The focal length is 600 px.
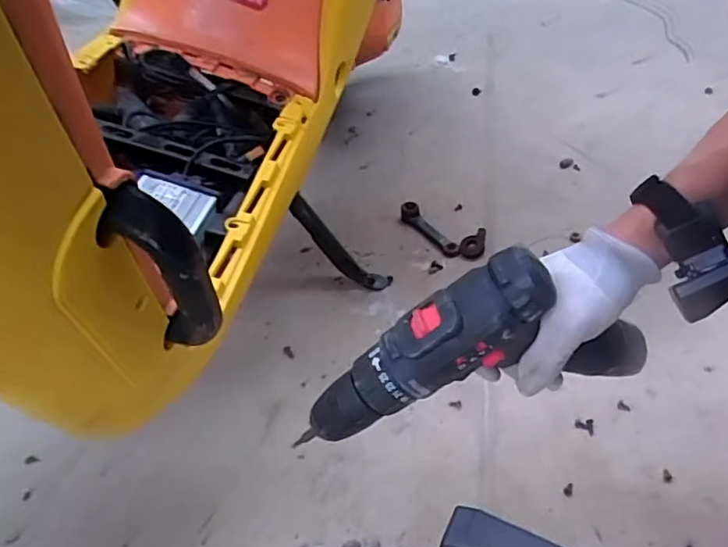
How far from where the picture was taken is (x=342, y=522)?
1.781ft

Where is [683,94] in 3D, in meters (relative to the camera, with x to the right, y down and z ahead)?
(0.664, -0.371, 1.168)

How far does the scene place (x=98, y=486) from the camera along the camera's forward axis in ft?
1.961

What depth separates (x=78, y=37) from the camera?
5.429 ft

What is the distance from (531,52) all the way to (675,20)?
1.506ft

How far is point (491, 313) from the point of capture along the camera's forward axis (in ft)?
1.129

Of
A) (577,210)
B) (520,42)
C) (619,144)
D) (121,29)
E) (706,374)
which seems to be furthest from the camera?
(520,42)

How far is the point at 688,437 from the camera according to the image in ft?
1.846

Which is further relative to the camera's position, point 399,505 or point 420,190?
point 420,190

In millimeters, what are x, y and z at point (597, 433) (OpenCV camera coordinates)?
(240, 164, 579)

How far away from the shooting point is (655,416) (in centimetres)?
58.6

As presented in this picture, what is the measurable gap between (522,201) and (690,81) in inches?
24.85

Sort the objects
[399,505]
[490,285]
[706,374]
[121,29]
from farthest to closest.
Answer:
[121,29]
[706,374]
[399,505]
[490,285]

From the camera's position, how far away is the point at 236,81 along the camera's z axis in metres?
0.674

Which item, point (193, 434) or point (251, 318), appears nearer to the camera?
point (193, 434)

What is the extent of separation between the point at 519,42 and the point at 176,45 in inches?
39.72

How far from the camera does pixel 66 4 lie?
5.882 feet

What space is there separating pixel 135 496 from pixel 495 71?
1.100 metres

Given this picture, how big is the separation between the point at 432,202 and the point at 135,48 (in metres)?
0.437

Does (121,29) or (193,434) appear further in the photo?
(121,29)

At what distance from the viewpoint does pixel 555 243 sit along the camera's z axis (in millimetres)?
821

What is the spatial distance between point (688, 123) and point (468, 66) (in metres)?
0.499

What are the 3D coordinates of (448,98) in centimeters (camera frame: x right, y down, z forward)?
(17.7, -35.6, 121.5)
